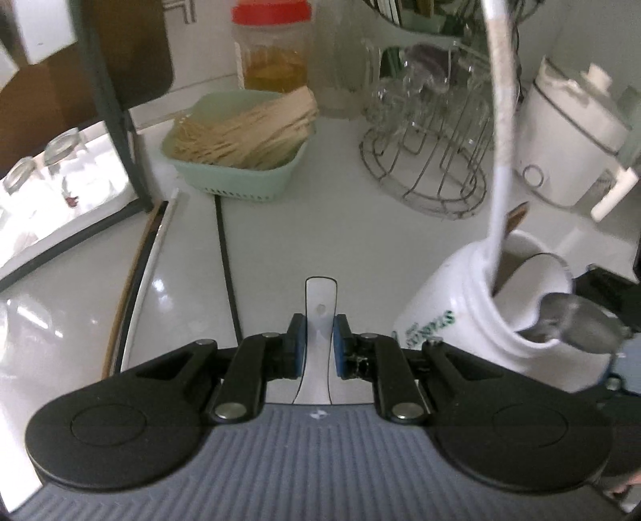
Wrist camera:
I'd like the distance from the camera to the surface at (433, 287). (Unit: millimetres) 158 millimetres.
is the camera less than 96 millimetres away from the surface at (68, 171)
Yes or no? No.
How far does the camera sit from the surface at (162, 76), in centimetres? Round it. 25 centimetres.
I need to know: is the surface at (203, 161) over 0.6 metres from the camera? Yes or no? No.
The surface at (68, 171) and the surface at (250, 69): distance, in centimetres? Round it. 24 centimetres.
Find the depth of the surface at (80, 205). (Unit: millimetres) 249 millimetres.
